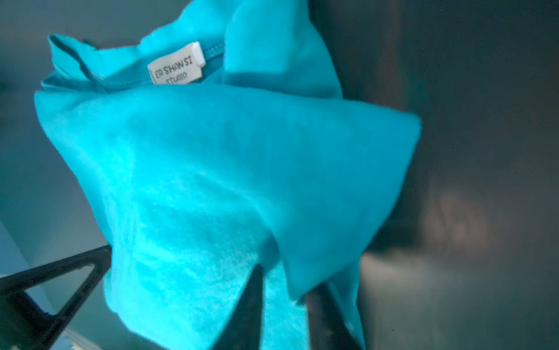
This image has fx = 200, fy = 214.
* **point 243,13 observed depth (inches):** 3.0
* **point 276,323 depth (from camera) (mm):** 111
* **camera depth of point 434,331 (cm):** 9.6
